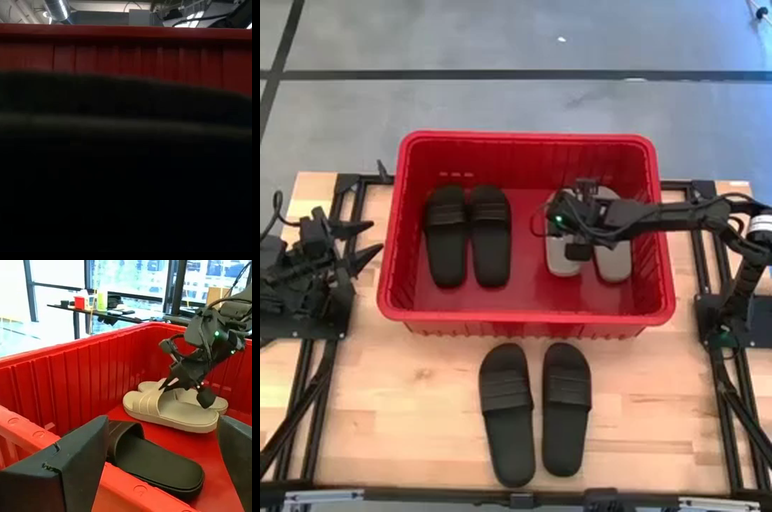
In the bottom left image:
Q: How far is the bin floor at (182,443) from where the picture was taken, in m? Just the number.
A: 0.474
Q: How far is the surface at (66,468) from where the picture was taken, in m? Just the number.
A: 0.064
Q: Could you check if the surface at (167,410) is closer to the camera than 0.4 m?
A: No
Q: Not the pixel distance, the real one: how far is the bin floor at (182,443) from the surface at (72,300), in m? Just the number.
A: 2.504
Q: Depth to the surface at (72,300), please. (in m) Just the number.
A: 2.610
